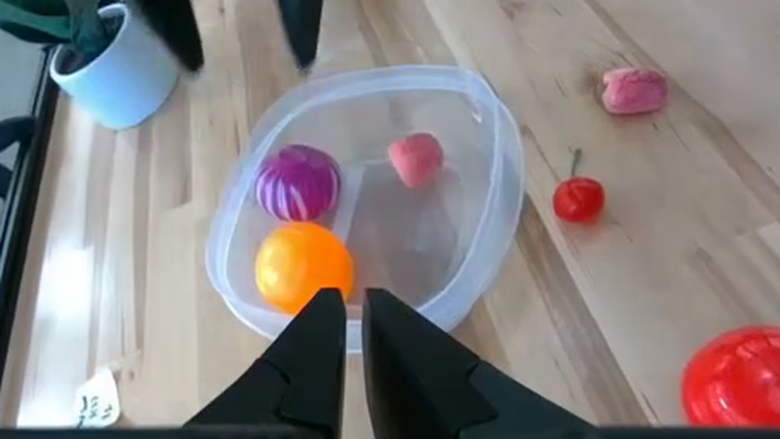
in this photo, which way does the red fruit at pixel column 579, row 191 have to slide to end up at the container at pixel column 427, row 234: right or left? Answer in JSON. -> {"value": "left"}
In the camera image, which side of the gripper is the orange ball on: left or right? Answer in JSON. -> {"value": "left"}
Is the gripper's fingertip position short of the red fruit at pixel column 579, row 191 after moving 30 cm forward? Answer in JSON. -> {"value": false}
